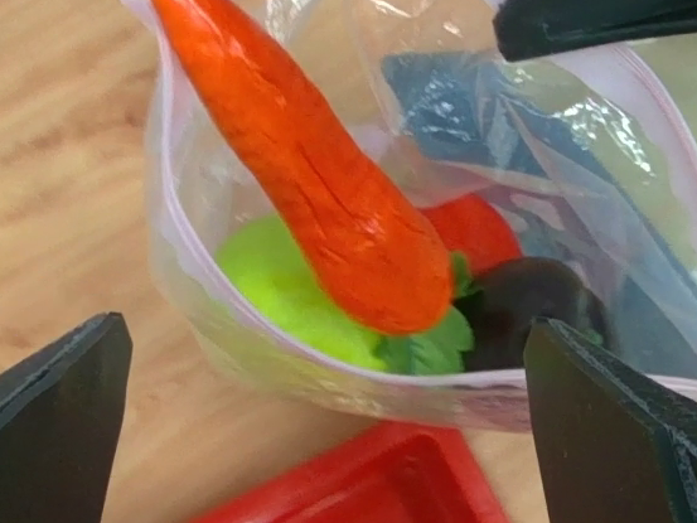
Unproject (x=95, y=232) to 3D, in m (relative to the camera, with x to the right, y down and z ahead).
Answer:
(-0.161, -0.019, 0.514)

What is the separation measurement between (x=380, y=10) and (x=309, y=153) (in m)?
0.053

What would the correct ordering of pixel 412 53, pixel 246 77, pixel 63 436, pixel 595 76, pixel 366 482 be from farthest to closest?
pixel 366 482
pixel 412 53
pixel 595 76
pixel 246 77
pixel 63 436

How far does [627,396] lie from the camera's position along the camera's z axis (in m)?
0.104

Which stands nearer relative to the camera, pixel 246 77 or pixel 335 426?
pixel 246 77

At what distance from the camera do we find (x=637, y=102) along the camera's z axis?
7.85 inches

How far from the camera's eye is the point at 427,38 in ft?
0.715

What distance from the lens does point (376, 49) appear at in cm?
22.3

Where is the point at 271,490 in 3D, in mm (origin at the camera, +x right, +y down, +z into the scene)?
(-37, 110, 398)

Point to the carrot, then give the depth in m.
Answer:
(300,160), 0.190 m

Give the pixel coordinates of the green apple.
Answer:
(271, 282)

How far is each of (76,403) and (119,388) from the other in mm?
24

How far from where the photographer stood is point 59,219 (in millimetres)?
517

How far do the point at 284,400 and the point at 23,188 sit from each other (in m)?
0.218

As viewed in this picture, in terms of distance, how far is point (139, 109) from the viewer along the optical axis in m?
0.537

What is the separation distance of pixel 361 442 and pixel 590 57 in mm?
254

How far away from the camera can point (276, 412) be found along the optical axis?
0.484 metres

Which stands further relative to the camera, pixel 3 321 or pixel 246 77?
pixel 3 321

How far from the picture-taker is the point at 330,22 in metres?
0.220
